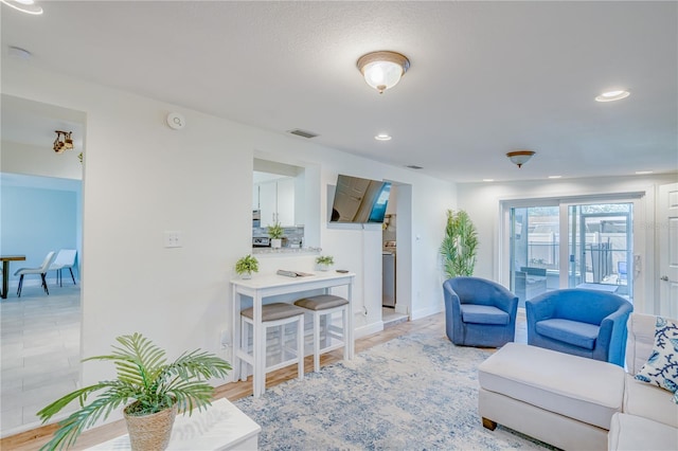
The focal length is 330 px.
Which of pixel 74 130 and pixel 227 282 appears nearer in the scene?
pixel 227 282

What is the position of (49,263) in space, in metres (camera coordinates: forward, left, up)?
(6.62, 5.86, -0.76)

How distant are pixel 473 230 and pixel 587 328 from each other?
2993 mm

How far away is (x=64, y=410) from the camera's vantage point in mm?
2250

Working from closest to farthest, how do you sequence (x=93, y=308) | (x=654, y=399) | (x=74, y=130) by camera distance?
(x=654, y=399), (x=93, y=308), (x=74, y=130)

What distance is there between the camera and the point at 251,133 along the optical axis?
3078 millimetres

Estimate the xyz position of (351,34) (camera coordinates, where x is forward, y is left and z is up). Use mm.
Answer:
(1588, -59, 927)

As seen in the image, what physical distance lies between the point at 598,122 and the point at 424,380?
105 inches

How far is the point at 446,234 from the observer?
5969 millimetres

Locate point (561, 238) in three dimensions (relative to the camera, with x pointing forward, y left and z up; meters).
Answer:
(5.44, -3.71, -0.22)

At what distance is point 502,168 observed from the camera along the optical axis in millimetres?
4734

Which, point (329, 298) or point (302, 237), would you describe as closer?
point (329, 298)

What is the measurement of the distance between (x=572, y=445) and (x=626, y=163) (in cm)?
384

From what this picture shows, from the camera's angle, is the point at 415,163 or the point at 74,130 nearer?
the point at 74,130

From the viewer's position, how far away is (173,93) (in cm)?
235

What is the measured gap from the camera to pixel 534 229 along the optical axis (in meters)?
5.79

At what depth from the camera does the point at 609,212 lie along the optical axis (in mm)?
5152

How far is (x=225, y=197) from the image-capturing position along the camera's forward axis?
2.89m

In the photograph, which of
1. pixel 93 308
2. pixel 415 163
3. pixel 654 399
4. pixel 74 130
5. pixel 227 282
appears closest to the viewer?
pixel 654 399

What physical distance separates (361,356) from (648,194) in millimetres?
4830

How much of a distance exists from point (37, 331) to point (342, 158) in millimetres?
4324

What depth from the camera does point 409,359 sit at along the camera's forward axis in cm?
348

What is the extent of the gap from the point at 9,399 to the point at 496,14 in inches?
157
